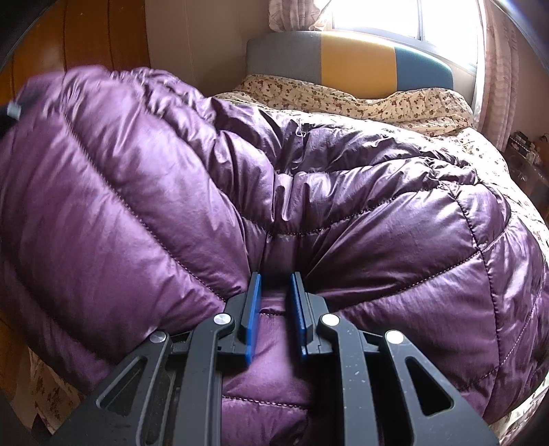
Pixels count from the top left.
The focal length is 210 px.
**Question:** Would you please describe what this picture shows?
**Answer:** A black two-fingered gripper is up against a shiny purple quilted item on a bed with floral bedding, with a padded headboard, a window and curtains behind.

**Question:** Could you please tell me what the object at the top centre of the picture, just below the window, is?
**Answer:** It is a padded headboard with grey, yellow and blue sections.

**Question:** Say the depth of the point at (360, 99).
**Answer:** ~77.7 cm.

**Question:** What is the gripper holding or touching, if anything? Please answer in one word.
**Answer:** Fabric

